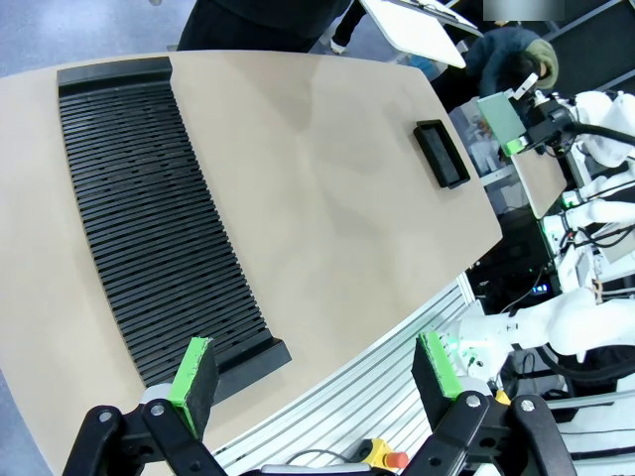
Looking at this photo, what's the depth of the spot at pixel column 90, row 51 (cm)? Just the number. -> 130.5
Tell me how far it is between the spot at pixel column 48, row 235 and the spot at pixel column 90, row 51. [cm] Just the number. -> 152.0
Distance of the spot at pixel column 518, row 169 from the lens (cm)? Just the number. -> 168.3
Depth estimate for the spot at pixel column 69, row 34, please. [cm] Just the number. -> 124.7
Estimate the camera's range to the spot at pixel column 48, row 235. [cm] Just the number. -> 35.1
